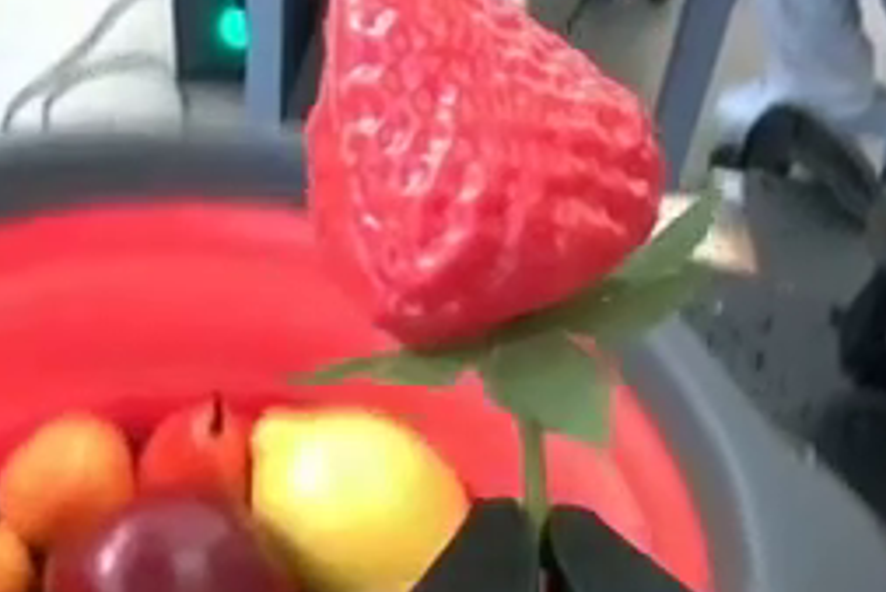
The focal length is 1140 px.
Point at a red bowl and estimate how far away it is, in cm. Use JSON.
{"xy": [120, 313], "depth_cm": 23.5}
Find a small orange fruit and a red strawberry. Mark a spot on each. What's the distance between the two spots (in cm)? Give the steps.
Small orange fruit: pixel (64, 474), depth ≈ 22.7 cm
Red strawberry: pixel (485, 148), depth ≈ 9.4 cm
Difference in the image plane ≈ 8.7 cm
Depth difference = 22.7 - 9.4 = 13.3 cm
Total distance = sqrt(difference in the image plane^2 + depth difference^2) = sqrt(8.7^2 + 13.3^2) = 15.9 cm
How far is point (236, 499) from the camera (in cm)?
22.8
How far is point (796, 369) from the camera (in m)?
0.33
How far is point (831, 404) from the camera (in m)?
0.32
